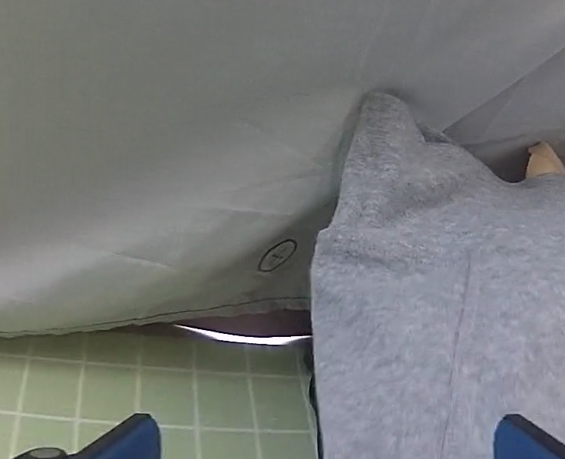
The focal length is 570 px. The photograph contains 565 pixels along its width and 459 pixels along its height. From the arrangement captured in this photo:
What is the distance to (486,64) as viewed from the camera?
0.836 ft

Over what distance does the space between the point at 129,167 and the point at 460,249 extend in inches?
6.24

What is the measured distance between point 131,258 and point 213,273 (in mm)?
46

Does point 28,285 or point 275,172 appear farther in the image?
point 28,285

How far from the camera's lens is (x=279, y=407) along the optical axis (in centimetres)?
37.3

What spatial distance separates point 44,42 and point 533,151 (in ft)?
0.864

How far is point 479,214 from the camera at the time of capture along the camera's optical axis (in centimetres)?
25.4

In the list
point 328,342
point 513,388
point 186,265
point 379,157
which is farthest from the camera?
point 186,265

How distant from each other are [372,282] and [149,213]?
0.119 m

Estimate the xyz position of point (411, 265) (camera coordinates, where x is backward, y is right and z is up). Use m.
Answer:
(-0.232, 0.053, -0.015)

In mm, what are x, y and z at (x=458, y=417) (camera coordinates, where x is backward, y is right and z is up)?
(-173, 57, -60)

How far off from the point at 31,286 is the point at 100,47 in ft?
0.480

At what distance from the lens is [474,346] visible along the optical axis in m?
0.193

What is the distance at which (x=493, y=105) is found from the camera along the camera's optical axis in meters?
0.278

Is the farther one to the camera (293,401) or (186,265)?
(293,401)

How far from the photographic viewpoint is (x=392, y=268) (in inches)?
9.19

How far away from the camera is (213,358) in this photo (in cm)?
39.3

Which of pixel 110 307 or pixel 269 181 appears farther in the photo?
pixel 110 307

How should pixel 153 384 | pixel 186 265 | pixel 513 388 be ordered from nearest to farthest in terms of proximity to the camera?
pixel 513 388 < pixel 186 265 < pixel 153 384

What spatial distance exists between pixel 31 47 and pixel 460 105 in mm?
204

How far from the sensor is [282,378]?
0.394 m

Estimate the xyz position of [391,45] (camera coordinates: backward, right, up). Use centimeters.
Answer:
(-24.2, 4.7, 8.2)

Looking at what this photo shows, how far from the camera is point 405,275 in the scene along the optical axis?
0.229 meters
